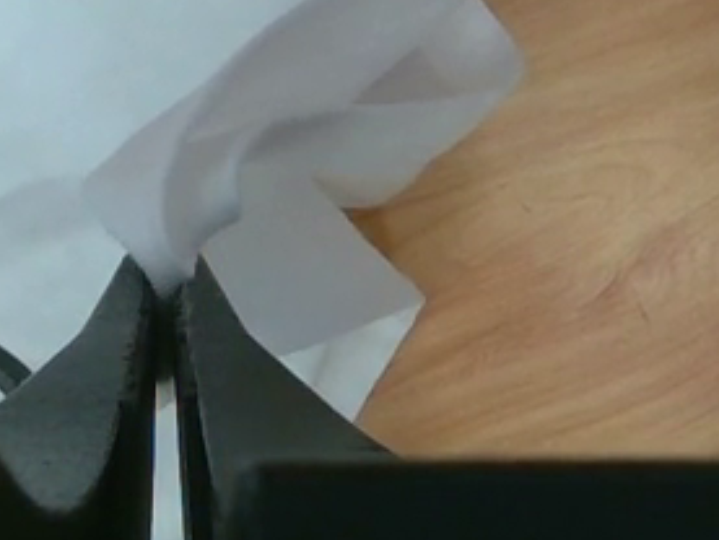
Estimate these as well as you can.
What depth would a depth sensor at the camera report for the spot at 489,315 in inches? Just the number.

11.2

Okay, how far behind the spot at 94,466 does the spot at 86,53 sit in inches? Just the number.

7.9

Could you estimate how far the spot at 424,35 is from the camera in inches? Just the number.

10.2

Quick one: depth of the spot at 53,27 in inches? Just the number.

10.8

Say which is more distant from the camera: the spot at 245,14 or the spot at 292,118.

spot at 245,14

